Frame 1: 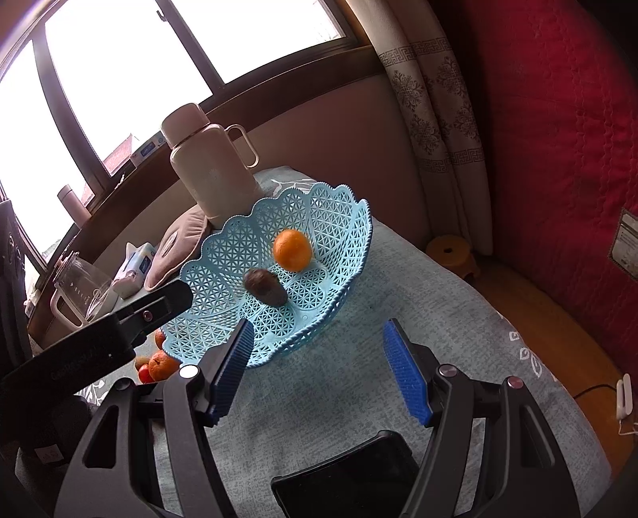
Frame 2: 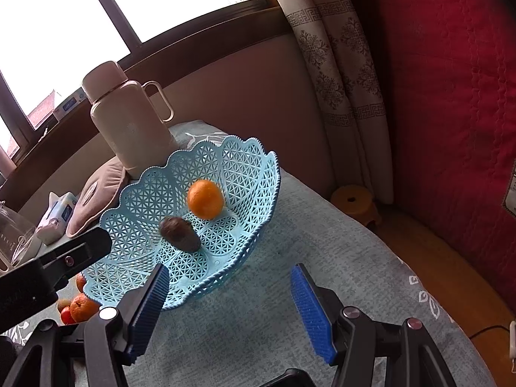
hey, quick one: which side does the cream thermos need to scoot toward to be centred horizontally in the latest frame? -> right
